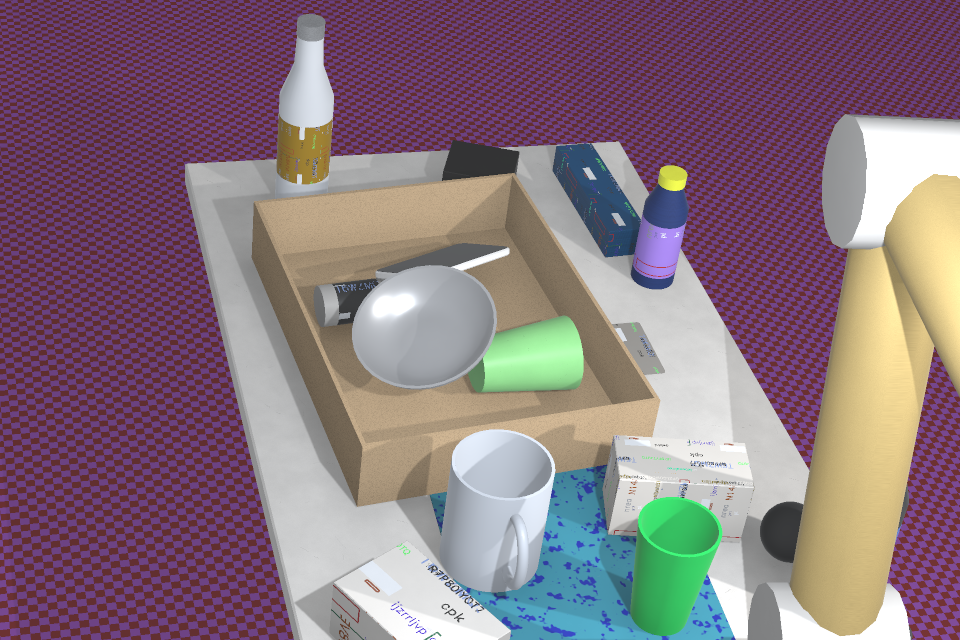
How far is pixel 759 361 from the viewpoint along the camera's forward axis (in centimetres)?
292.0

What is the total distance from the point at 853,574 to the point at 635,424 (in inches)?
15.85

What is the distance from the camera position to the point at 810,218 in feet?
10.73

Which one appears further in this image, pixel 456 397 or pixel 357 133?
pixel 357 133

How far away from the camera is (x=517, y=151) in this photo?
2.10m

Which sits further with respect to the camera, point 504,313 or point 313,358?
point 504,313

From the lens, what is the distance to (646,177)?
3319 millimetres

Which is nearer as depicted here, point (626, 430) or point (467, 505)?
point (467, 505)

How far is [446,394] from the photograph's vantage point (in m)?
1.81

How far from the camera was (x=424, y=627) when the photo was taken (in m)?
1.49

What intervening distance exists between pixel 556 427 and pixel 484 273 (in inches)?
12.85

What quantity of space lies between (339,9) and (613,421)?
2144 mm

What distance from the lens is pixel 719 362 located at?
75.27 inches

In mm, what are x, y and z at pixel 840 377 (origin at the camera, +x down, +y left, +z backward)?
(43, -266, -1328)

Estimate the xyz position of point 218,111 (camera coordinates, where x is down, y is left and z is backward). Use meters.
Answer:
(-0.387, 0.486, -3.338)

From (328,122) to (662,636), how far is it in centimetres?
71.8

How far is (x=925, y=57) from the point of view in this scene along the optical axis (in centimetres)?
381.0
